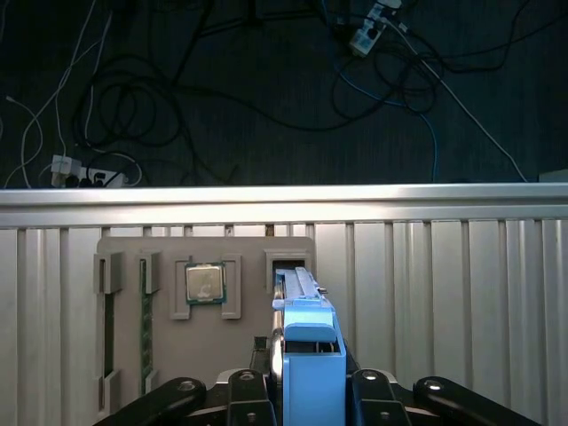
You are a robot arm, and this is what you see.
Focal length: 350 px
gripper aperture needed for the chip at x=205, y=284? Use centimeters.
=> 3.4 centimeters.
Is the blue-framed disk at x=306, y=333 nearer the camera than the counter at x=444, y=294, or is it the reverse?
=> The blue-framed disk.
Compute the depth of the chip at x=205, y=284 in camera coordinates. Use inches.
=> 12.7 inches.
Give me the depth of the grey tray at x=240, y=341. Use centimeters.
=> 33.2 centimeters.
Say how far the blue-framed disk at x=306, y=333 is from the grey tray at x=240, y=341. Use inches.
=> 9.1 inches.
